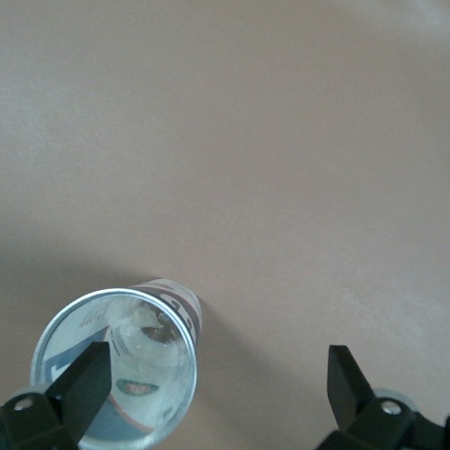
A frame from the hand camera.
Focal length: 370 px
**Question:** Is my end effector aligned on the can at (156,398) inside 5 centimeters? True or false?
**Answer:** false

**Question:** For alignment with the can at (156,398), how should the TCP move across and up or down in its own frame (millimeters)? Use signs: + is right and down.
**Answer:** -42, 47

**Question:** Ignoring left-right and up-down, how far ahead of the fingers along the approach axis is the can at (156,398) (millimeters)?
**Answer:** 54

